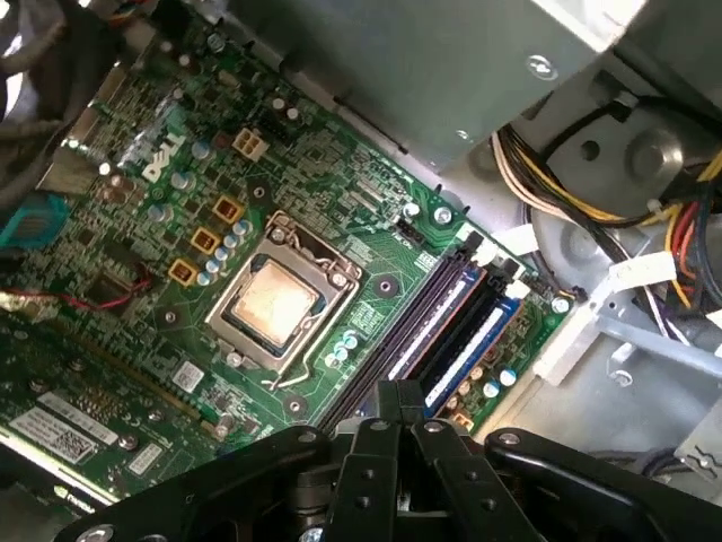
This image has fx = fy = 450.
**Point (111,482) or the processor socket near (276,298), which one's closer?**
Going with point (111,482).

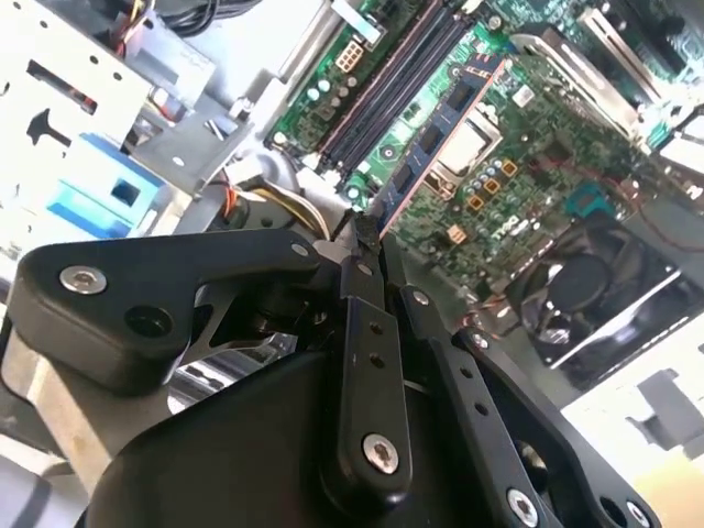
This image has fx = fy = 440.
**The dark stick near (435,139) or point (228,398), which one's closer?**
Going with point (228,398).

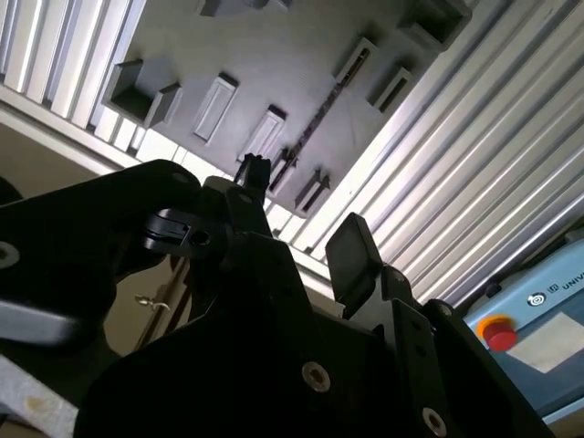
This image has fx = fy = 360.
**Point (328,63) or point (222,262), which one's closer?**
Going with point (222,262).

